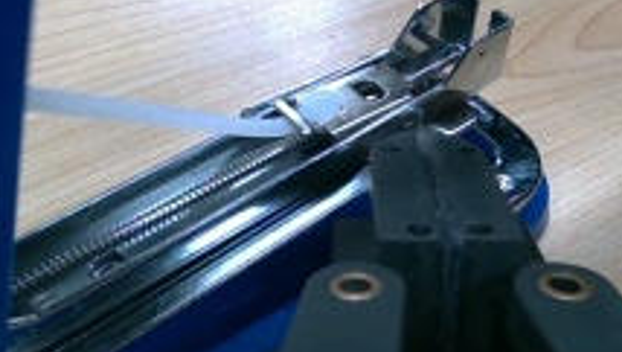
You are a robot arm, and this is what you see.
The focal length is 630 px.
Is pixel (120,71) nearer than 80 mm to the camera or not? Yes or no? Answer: No.
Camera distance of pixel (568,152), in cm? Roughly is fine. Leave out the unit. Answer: 15
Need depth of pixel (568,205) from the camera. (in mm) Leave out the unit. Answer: 139
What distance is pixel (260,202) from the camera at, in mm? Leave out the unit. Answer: 105
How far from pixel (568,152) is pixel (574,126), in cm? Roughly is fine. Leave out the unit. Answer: 1
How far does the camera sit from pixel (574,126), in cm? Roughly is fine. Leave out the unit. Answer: 16
